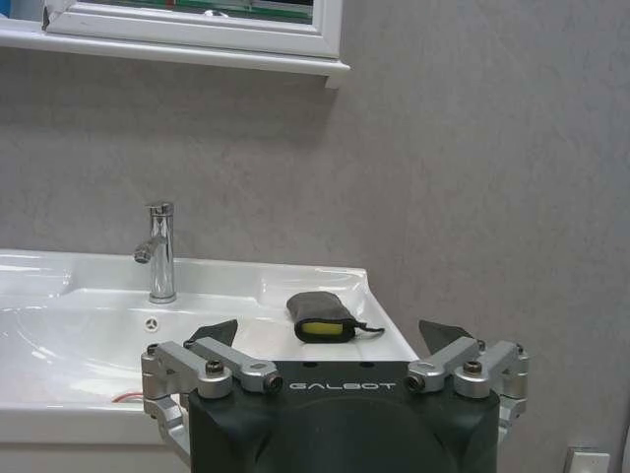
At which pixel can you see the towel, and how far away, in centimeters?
(325, 316), 60.9 centimeters

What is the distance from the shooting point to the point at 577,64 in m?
0.80

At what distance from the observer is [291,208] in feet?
2.64

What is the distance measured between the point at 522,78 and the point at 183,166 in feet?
2.37

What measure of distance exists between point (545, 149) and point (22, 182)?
3.567 ft

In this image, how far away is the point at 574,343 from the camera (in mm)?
890

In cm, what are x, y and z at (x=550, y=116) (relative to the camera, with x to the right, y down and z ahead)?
(51.2, -26.1, 80.9)

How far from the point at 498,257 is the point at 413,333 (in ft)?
0.83

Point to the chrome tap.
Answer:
(157, 251)

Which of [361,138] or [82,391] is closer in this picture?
[82,391]

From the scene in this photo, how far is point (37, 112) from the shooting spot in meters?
0.75

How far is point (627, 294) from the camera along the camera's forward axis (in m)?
0.88

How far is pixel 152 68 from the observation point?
74.5 centimetres

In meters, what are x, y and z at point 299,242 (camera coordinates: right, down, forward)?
(-0.021, 0.007, 0.819)

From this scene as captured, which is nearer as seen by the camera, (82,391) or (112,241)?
(82,391)

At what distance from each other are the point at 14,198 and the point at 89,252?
178 millimetres

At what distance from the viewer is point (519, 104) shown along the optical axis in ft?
2.63

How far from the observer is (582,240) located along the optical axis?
85.4cm
